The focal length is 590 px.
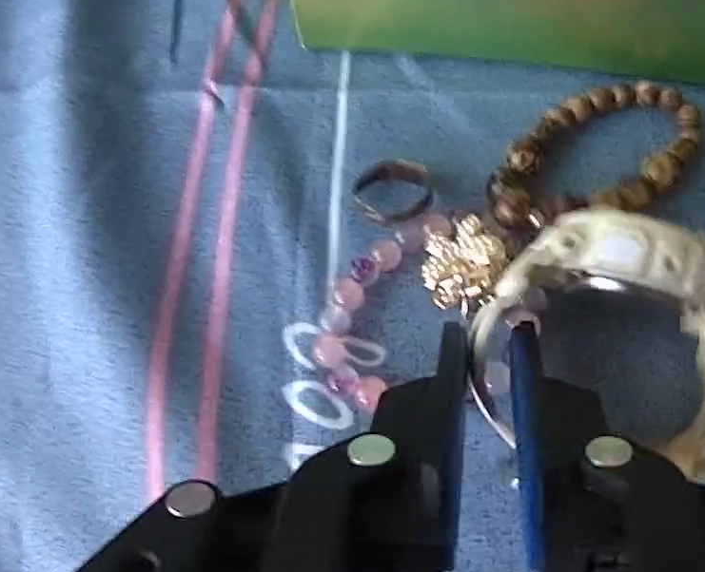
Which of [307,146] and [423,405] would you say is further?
[307,146]

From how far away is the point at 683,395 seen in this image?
0.129 m

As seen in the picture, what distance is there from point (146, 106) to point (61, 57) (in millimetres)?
52

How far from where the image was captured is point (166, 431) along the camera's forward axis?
0.144 m

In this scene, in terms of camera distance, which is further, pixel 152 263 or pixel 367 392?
pixel 152 263

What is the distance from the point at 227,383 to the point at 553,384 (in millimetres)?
84

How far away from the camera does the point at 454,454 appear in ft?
0.281

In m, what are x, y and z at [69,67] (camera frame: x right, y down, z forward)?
(-0.111, -0.075, 0.192)

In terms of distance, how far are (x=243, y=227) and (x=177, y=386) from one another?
1.87 inches

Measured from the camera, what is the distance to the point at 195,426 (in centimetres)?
14.4

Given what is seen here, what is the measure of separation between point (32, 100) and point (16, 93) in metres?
0.015

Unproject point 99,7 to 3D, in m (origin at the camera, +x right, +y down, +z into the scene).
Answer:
(-0.110, -0.106, 0.205)

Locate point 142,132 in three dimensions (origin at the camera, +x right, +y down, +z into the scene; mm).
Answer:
(-71, -47, 180)

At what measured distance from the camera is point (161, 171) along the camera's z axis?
17.3cm

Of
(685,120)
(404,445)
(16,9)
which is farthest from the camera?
(16,9)

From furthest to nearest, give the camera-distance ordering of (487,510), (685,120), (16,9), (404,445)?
(16,9) → (685,120) → (487,510) → (404,445)

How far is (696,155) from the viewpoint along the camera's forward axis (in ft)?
0.493

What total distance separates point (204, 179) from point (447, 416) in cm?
11.1

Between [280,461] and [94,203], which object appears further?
[94,203]

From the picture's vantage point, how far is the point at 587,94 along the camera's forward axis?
0.158m

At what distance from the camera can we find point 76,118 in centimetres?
18.4

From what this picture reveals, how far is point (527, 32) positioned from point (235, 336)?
11.8cm

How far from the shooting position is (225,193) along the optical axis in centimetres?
16.7
